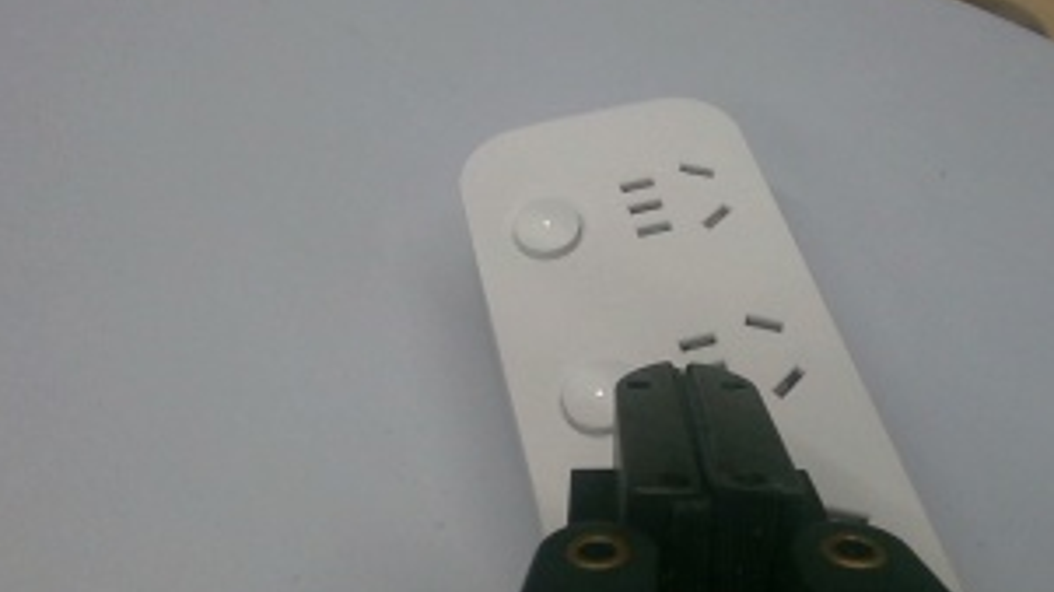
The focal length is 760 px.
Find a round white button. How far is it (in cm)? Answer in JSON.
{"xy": [551, 222], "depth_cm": 16.4}
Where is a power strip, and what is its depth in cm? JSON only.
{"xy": [639, 253], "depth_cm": 16.2}
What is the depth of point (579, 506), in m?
0.087
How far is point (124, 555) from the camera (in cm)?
16.6
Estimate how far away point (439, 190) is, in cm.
21.2
